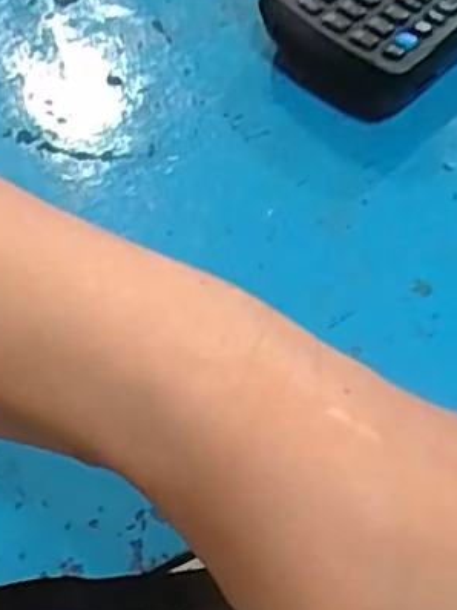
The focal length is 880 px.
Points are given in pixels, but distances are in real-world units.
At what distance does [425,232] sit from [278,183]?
2.16 inches

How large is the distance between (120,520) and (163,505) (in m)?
0.111

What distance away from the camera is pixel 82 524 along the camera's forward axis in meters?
0.251

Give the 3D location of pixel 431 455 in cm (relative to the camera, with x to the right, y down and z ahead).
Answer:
(3.6, 2.6, 15.1)

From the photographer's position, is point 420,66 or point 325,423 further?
point 420,66

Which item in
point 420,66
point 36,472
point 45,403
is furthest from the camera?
point 420,66

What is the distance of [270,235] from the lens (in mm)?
311

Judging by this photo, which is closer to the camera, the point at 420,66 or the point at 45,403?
the point at 45,403

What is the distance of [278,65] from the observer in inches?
13.79

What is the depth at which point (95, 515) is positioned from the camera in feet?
0.824

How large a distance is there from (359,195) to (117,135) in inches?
3.57

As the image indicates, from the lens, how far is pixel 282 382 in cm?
14.9

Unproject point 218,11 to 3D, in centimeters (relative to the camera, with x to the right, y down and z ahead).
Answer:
(-0.4, -11.3, 36.2)

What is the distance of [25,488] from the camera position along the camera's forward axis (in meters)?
0.255

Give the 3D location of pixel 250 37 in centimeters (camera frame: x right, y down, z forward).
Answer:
(0.9, -10.2, 35.7)

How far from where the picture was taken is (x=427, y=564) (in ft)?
0.462

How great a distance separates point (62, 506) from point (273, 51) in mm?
196

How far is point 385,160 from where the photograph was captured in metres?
0.324

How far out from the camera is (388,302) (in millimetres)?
292

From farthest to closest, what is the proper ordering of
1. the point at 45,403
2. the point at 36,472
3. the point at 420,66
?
the point at 420,66 > the point at 36,472 > the point at 45,403

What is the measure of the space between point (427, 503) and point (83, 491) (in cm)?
13.5

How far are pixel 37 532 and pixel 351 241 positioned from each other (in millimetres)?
142
